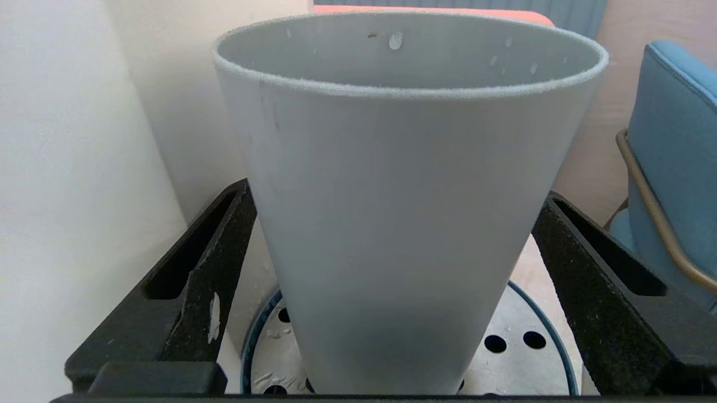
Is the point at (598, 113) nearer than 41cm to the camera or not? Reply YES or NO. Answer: NO
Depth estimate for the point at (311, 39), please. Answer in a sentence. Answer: That's 10.2cm.
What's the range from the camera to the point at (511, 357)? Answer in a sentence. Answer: I'd say 14.2cm.
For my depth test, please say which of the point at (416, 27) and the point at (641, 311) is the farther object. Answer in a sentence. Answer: The farther one is the point at (416, 27).
